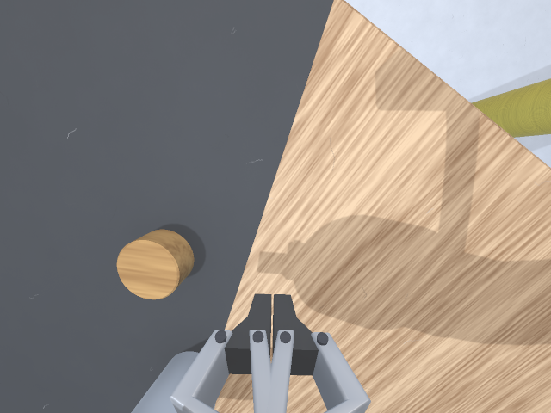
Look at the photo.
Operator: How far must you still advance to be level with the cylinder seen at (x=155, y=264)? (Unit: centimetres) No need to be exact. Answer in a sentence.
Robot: Counting only the direction the gripper points, the cylinder seen at (x=155, y=264) is ahead of the jaw tips by 3 cm.
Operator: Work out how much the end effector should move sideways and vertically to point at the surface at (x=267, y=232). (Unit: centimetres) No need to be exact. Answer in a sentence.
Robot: In the plane normal to the approach direction, the tool must move to align with the surface at (x=267, y=232) by 0 cm to the left and 1 cm up.
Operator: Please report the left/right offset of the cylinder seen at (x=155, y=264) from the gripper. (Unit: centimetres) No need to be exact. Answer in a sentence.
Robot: For the fingers to line up with the cylinder seen at (x=155, y=264), the hand should shift 7 cm to the left.
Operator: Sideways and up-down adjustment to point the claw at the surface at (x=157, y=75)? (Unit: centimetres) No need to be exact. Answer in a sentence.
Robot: Aiming the tool tip at the surface at (x=157, y=75) without moving forward requires 7 cm to the left and 11 cm up.
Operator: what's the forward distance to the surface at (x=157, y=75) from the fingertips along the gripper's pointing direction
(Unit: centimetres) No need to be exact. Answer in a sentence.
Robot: The remaining forward travel before the fingers are even with the surface at (x=157, y=75) is 8 cm.
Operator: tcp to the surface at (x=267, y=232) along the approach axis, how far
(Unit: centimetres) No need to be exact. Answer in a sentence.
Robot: The gripper's remaining advance to be level with the surface at (x=267, y=232) is 5 cm.
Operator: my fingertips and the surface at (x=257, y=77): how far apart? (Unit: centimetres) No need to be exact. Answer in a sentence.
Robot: The surface at (x=257, y=77) is located 13 cm from the end effector's fingertips.
